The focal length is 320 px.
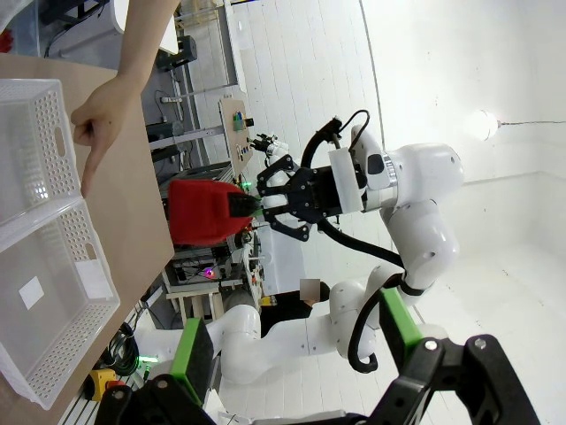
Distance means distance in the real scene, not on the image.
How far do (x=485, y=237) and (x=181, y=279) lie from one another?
429.2 centimetres

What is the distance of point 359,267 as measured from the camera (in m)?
4.407

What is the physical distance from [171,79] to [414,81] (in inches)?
120.26

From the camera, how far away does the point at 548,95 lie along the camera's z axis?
10.396 feet

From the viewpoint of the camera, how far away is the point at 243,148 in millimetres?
2723

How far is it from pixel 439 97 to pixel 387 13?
51.14 inches

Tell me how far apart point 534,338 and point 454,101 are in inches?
122.53

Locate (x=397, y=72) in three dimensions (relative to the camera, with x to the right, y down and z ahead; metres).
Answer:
(1.463, -1.867, 3.667)

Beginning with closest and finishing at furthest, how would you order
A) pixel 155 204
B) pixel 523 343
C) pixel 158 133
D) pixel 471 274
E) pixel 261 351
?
pixel 261 351
pixel 155 204
pixel 158 133
pixel 523 343
pixel 471 274

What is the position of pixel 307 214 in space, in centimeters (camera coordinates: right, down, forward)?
(3.4, -0.4, 45.8)

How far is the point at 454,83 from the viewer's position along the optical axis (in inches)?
141.50

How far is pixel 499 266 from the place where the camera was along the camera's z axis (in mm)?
3887

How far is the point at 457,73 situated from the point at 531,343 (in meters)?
3.440

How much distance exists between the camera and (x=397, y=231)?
0.483 meters

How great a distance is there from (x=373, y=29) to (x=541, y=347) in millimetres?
4214

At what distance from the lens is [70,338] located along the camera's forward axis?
0.430m

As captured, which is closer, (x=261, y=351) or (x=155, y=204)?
(x=261, y=351)

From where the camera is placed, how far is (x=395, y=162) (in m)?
0.438

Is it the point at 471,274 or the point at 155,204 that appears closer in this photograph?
the point at 155,204

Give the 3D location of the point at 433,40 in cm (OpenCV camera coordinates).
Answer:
(195.7, -231.0, 342.5)

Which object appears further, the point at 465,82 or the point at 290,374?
the point at 465,82

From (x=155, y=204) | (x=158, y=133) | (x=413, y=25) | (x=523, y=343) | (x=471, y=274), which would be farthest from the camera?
(x=471, y=274)

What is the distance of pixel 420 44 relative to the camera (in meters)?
3.480
